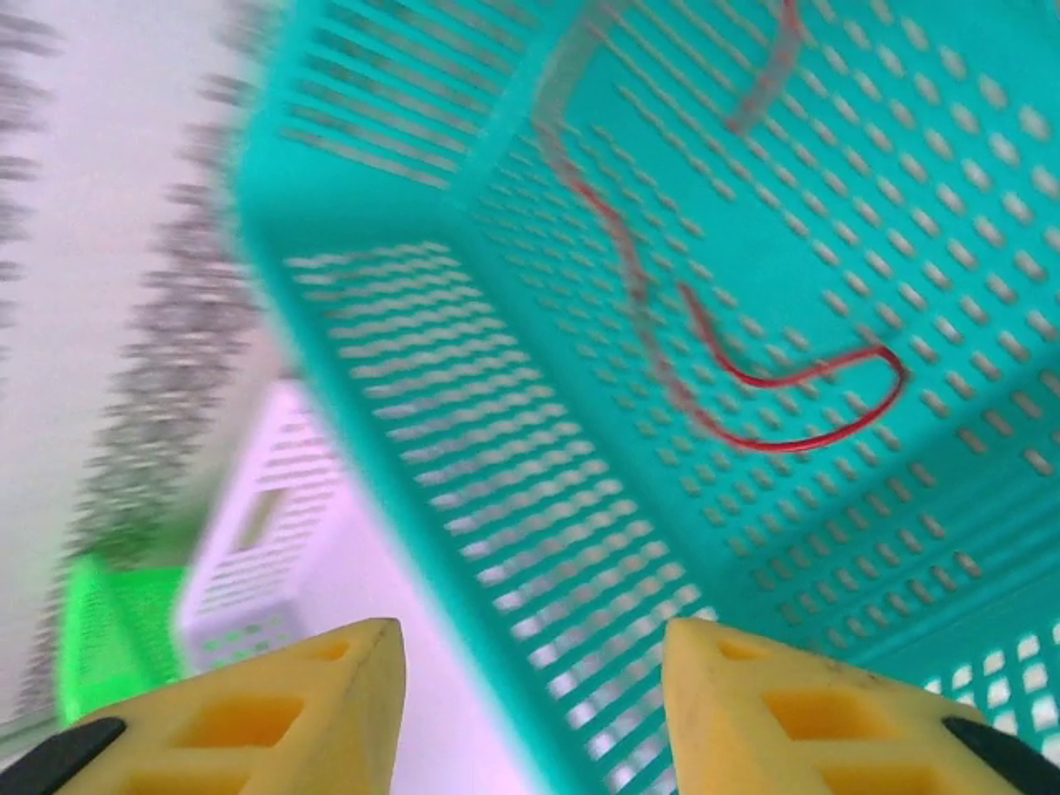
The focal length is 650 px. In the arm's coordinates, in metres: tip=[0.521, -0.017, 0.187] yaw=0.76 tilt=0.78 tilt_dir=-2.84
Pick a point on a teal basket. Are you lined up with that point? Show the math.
Teal basket: at (443, 282)
Where the gripper would land if it went straight down: (866, 456)
Offset right in the picture ≈ -0.178 m
Offset up in the picture ≈ 0.063 m
Picture right, in the arm's axes = (cos(yaw), sin(yaw)) = (cos(0.76), sin(0.76)) = (0.725, 0.689)
Picture up, in the arm's axes = (-sin(yaw), cos(yaw)) = (-0.689, 0.725)
Move = offset right × picture right + offset up × picture up = -0.178 × (0.725, 0.689) + 0.063 × (-0.689, 0.725) = (-0.172, -0.077) m
Target = tip + move = (0.521, -0.017) + (-0.172, -0.077) = (0.349, -0.094) m
Distance to move = √((-0.172)² + (-0.077)²) = 0.188 m
Lined up (within 0.02 m)? 0.188 ≥ 0.02, so no
